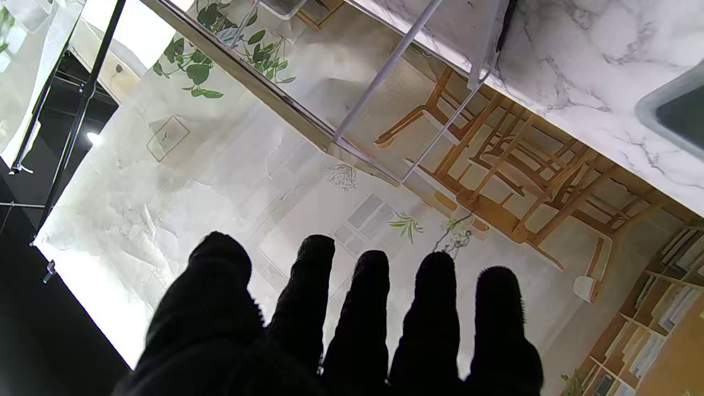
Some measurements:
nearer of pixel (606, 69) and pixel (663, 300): pixel (606, 69)
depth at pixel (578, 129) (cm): 35.0
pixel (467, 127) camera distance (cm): 74.2
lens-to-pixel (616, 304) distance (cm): 60.6
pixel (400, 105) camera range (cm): 77.7
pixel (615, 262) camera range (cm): 62.9
